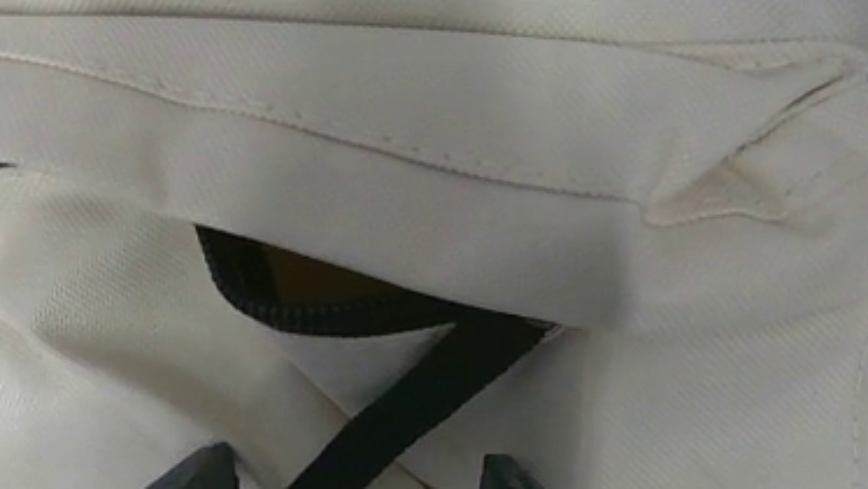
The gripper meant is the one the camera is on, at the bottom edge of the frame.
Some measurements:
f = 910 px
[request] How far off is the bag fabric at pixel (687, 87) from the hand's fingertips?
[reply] Roughly 7.8 cm.
